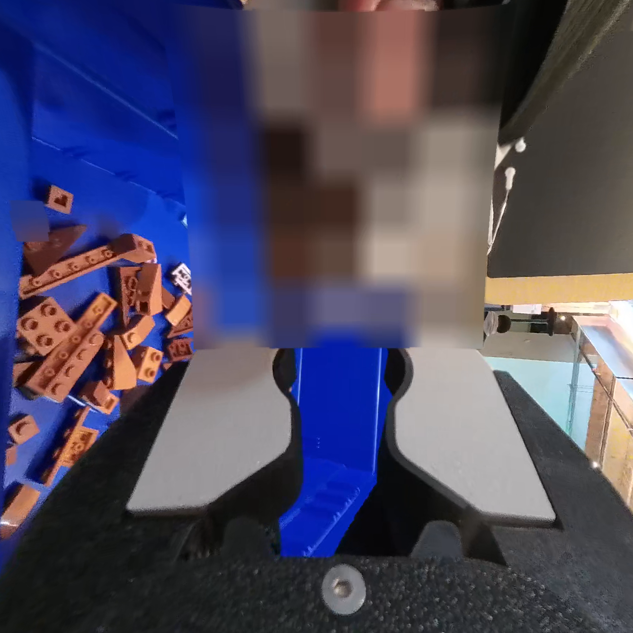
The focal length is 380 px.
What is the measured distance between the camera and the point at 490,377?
8.9 centimetres

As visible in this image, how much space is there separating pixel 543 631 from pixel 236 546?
4.2 centimetres

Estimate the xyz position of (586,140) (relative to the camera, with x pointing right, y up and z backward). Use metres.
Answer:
(0.304, 0.195, -0.408)

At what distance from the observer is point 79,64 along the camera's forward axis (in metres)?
0.117

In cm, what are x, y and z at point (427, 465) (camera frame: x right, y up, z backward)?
(2.1, -2.8, -6.8)

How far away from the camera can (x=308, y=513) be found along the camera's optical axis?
0.250 metres

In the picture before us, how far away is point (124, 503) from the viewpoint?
6.5cm

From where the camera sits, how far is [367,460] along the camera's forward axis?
33.8 cm

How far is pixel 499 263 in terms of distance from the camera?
458 mm

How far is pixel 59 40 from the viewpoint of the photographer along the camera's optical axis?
10.9 cm

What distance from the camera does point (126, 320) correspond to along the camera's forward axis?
19.1 cm

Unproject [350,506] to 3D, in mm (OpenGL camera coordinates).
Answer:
(26, -136, -268)

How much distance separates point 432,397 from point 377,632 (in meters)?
0.047

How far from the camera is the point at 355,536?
0.925ft
